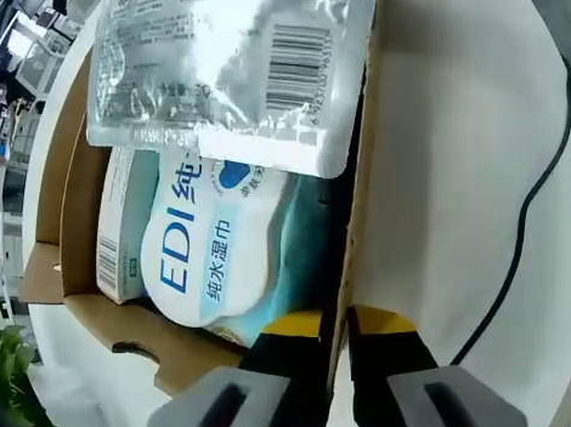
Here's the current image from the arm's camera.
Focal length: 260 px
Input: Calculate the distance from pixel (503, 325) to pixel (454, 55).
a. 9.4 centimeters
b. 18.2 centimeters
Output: b
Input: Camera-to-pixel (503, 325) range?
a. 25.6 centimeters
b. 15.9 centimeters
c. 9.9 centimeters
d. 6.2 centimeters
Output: c
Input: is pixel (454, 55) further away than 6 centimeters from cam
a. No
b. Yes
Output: b
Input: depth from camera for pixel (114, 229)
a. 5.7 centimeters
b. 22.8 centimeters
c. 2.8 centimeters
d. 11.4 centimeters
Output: d
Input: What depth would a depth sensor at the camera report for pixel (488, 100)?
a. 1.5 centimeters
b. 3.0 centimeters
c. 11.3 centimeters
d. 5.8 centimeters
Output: c
